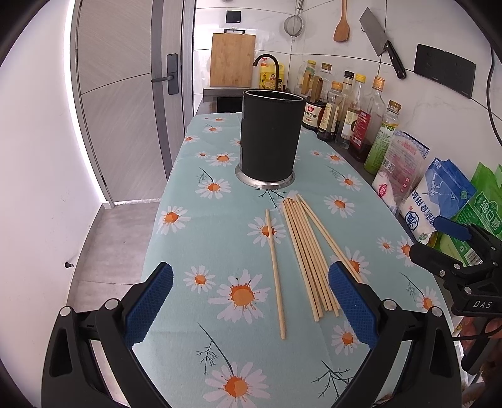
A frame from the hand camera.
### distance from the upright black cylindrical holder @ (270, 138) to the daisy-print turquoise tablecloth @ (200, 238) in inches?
7.3 in

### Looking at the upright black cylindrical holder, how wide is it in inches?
3.9 in

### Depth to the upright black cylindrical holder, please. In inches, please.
11.5 in

